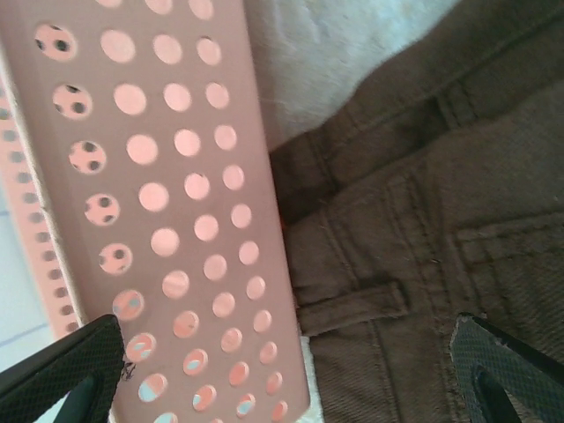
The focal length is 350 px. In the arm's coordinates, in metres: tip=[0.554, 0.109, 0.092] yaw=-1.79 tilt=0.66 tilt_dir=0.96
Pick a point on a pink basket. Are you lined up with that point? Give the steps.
Pink basket: pixel (167, 194)
Spot straight below the gripper: (375, 262)
Gap right in the image ≈ -0.043 m
Gap up in the image ≈ 0.037 m
Image right, in the arm's axes = (cos(yaw), sin(yaw)) = (cos(-1.79), sin(-1.79)) = (-0.217, -0.976)
Image up, in the arm's axes = (-sin(yaw), cos(yaw)) = (0.976, -0.217)
Move = gap right * image right + gap up * image up = -0.043 * (-0.217, -0.976) + 0.037 * (0.976, -0.217) = (0.045, 0.034) m
New position = tip + move = (0.554, 0.109) + (0.045, 0.034) = (0.599, 0.143) m
Distance to move = sqrt(0.045^2 + 0.034^2) = 0.056 m
Lined up (within 0.02 m)? 0.056 >= 0.02, so no
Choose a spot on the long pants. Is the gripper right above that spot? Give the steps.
Long pants: pixel (414, 220)
Spot straight below the gripper: (375, 262)
Gap right in the image ≈ 0.015 m
Gap up in the image ≈ 0.021 m
Image right, in the arm's axes = (cos(yaw), sin(yaw)) = (cos(-1.79), sin(-1.79)) = (-0.217, -0.976)
Image up, in the arm's axes = (-sin(yaw), cos(yaw)) = (0.976, -0.217)
Move = gap right * image right + gap up * image up = 0.015 * (-0.217, -0.976) + 0.021 * (0.976, -0.217) = (0.017, -0.019) m
New position = tip + move = (0.554, 0.109) + (0.017, -0.019) = (0.571, 0.090) m
Distance to move = sqrt(0.017^2 + (-0.019)^2) = 0.025 m
Lined up (within 0.02 m)? 0.025 >= 0.02, so no
